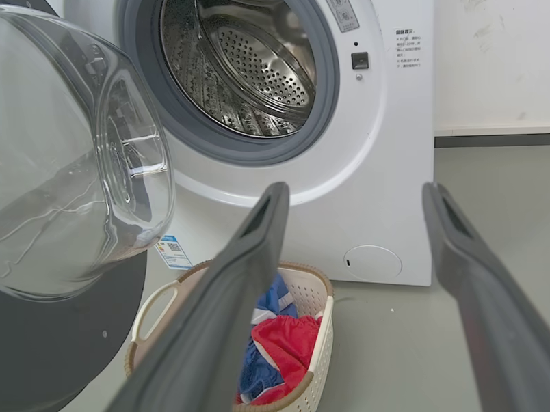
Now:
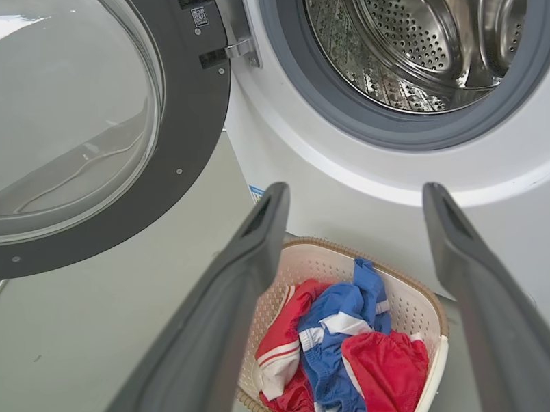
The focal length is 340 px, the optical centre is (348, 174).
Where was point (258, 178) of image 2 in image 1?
[157, 223]
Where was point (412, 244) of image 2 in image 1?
[300, 241]
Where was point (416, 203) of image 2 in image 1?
[291, 203]
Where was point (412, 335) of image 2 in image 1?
[316, 315]
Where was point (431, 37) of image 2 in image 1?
[289, 80]
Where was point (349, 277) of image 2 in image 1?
hidden
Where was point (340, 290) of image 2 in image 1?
hidden
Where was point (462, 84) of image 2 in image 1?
hidden
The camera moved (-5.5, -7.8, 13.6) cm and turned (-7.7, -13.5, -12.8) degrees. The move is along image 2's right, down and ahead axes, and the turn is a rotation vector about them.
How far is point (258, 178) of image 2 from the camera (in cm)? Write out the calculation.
Same point in image 1: (157, 223)
Lens distortion: small
With the camera's turn undone = (157, 223) rotated by (7.7, 13.5, 12.8) degrees = (251, 144)
Shift in y = 144 - 178 = -34 px
Pixels from centre = 144 - 174 = -30 px
Depth = (focal length * move down - pixels from centre * move ahead) / shift = (340 * (-7.8) - (-30) * 13.6) / (-34) = (-2652 - (-408)) / (-34) = -2244 / (-34) = 66.0 cm
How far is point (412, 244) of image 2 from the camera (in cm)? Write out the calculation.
Same point in image 1: (300, 241)
Lens distortion: small
With the camera's turn undone = (300, 241) rotated by (7.7, 13.5, 12.8) degrees = (372, 191)
Shift in y = 191 - 244 = -53 px
Pixels from centre = 191 - 174 = 17 px
Depth = (focal length * move down - pixels from centre * move ahead) / shift = (340 * (-7.8) - 17 * 13.6) / (-53) = (-2652 - 231.2) / (-53) = -2883.2 / (-53) = 54.4 cm
